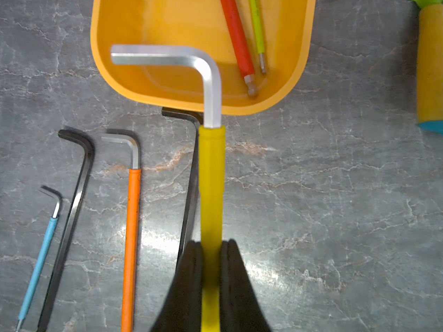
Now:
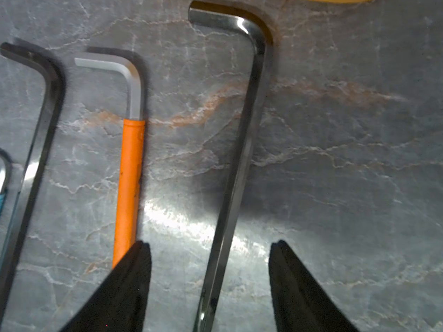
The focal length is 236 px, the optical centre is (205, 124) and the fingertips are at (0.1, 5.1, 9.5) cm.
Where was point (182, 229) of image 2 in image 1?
[163, 229]
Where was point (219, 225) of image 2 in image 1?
[183, 224]
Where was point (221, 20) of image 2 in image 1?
[178, 115]
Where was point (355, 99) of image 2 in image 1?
[250, 151]
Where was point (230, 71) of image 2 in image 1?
[186, 139]
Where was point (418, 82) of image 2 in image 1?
[281, 140]
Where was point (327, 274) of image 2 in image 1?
[245, 248]
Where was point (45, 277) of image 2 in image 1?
[82, 268]
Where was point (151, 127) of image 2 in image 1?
[144, 172]
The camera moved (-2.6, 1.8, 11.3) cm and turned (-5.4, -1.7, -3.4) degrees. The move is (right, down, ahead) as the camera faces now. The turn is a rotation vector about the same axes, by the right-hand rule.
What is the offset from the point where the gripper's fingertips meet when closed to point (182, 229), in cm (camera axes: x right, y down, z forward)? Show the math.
Same point in image 1: (163, 229)
Lens distortion: small, but non-square pixels can throw off triangulation
Depth by eye ≈ 13.8 cm
Right of the camera ≈ -1.4 cm
Down from the camera ≈ 5.8 cm
From the fingertips = (right, down, depth) - fingertips = (-1.4, 5.8, 13.8) - (0.1, 5.1, 9.5) = (-1.5, 0.7, 4.3) cm
If I closed now, would that point be between the fingertips? no
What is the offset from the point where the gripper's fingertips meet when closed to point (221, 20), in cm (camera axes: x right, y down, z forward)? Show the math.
Same point in image 1: (178, 115)
Lens distortion: small
Corrected for the turn = (178, 115) rotated by (5.4, 1.7, 3.4) degrees = (186, 91)
Shift in y = 91 - 20 = 71 px
Pixels from centre = 91 - 124 = -33 px
Depth = (focal length · move down - pixels from centre · move ahead) / shift = (236 · 1.8 - (-33) · 11.3) / 71 = (424.8 - (-372.9)) / 71 = 797.7 / 71 = 11.2 cm
Right of the camera ≈ 0.8 cm
Down from the camera ≈ -4.6 cm
From the fingertips = (right, down, depth) - fingertips = (0.8, -4.6, 11.2) - (0.1, 5.1, 9.5) = (0.7, -9.7, 1.7) cm
If I closed now, would that point be between the fingertips? no
